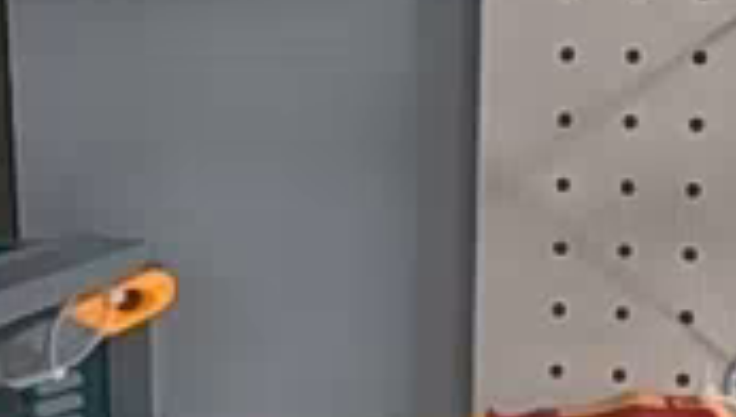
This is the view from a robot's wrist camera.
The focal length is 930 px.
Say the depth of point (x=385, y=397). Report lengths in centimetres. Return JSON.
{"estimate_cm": 49.0}
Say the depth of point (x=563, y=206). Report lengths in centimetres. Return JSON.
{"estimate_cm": 41.0}
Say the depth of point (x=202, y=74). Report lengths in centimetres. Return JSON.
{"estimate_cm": 49.0}
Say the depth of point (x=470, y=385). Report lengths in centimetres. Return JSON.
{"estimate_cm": 47.4}
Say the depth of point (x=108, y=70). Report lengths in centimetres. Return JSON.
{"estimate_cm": 50.5}
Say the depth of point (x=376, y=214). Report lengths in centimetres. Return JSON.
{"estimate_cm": 47.5}
